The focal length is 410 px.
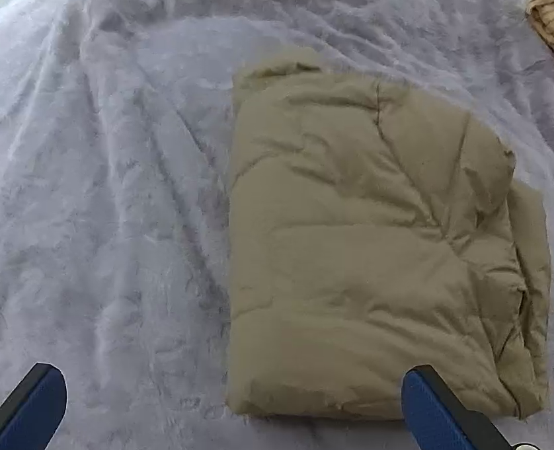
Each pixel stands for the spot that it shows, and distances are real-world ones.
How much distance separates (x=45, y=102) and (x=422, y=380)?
1.823ft

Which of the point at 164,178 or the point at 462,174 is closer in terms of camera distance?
the point at 462,174

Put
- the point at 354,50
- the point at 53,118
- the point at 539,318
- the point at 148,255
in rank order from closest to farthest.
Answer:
the point at 539,318
the point at 148,255
the point at 53,118
the point at 354,50

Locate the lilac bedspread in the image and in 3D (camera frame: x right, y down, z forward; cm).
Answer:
(71,222), at (-21.1, -0.5, 38.8)

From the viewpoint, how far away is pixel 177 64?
0.57 m

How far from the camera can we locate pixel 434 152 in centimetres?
31.3

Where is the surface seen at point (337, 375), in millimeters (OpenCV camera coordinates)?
(40, 95, 248)

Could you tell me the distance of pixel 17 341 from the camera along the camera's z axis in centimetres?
31.5

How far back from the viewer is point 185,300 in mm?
353

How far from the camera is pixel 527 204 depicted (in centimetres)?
34.4

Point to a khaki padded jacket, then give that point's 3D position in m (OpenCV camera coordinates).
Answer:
(373, 249), at (0.068, 0.017, 0.284)

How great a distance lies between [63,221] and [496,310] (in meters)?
0.41

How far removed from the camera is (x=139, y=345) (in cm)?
32.7

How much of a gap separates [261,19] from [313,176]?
0.49 metres

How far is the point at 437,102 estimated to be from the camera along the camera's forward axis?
33.7 cm

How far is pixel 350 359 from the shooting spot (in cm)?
25.1

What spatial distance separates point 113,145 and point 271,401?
0.34 metres

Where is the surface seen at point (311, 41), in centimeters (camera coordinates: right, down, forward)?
(6.2, -30.4, 63.6)

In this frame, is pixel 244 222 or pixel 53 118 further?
pixel 53 118
